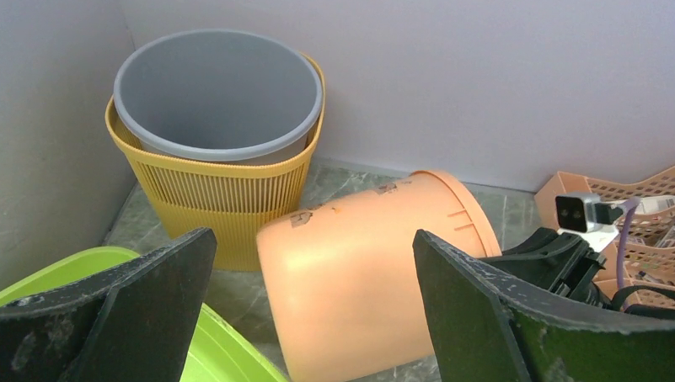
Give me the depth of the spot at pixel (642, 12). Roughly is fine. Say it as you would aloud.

fifty-four centimetres

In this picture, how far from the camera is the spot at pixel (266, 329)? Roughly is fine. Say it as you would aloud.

fifty-seven centimetres

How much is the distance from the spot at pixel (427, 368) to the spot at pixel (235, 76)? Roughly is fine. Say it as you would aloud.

fifty-four centimetres

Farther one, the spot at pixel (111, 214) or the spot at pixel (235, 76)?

the spot at pixel (111, 214)

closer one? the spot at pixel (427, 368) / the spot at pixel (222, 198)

the spot at pixel (222, 198)

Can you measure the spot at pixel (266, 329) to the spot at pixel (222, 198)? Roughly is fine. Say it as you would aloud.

twenty-five centimetres

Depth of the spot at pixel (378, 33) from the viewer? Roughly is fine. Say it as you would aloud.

sixty centimetres

